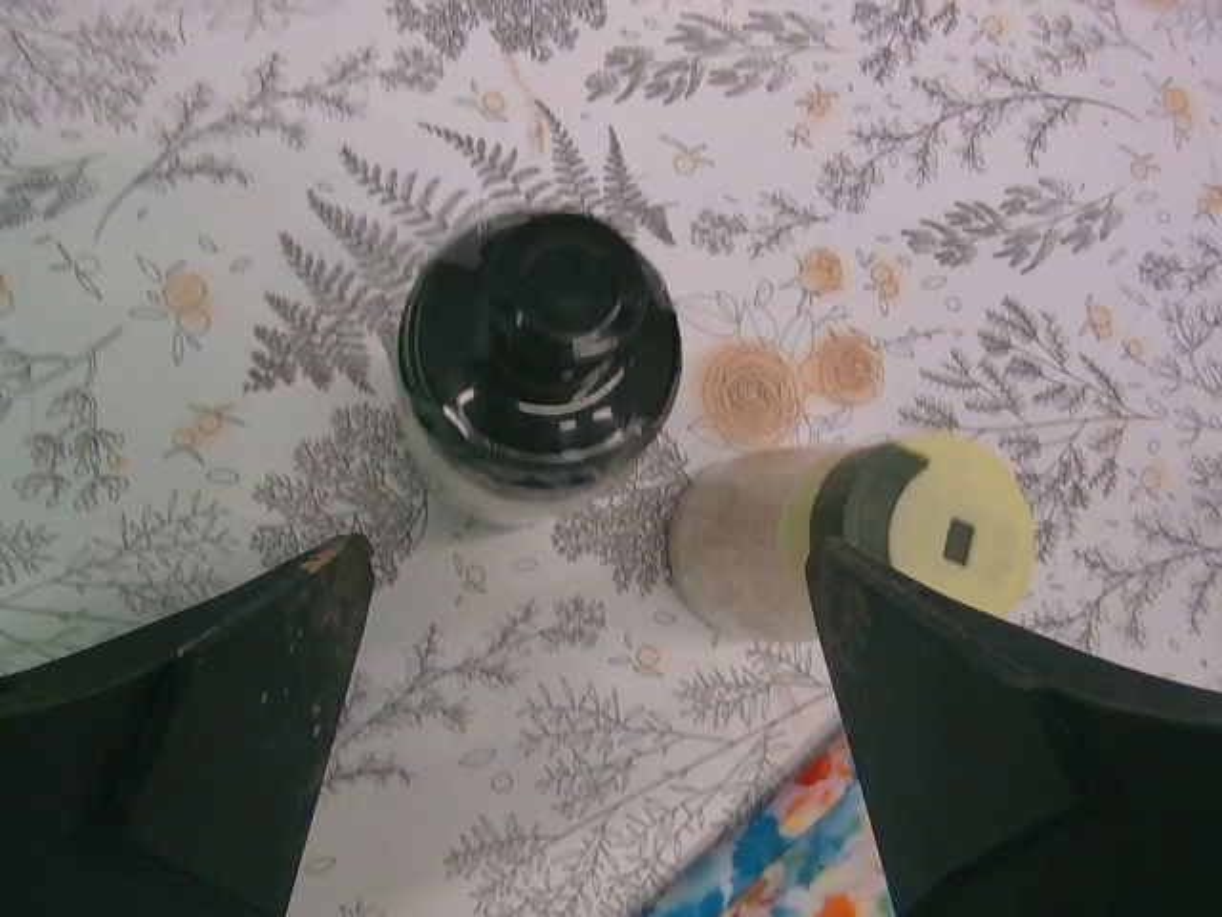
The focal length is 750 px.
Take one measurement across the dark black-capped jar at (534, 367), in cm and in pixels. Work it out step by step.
Physical size ≈ 5.5 cm
Endpoints: (402, 382), (679, 351)
Apparent size = √((679 - 402)² + (382 - 351)²) = 279 px
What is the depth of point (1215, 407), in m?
0.31
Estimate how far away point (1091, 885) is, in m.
0.07
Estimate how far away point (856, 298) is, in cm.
28.7
